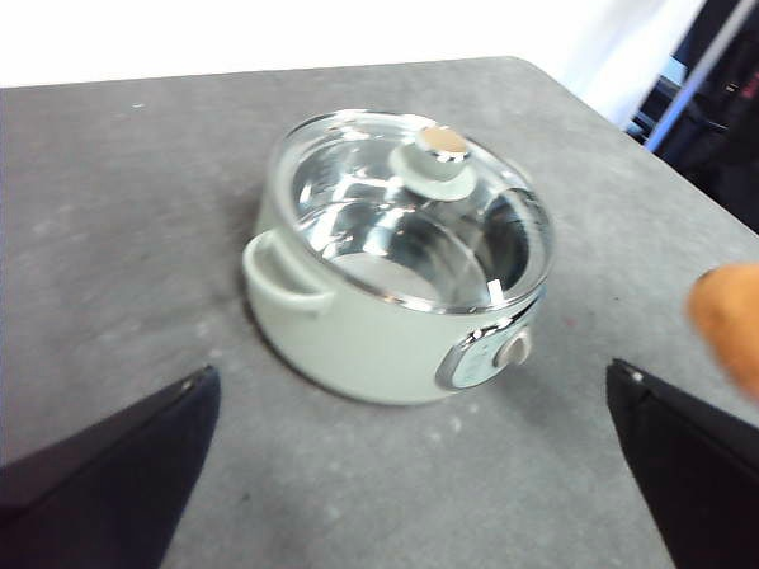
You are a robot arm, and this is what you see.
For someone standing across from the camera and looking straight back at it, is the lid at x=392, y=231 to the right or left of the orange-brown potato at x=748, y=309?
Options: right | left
right
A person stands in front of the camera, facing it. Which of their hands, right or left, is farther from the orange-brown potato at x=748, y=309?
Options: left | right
right
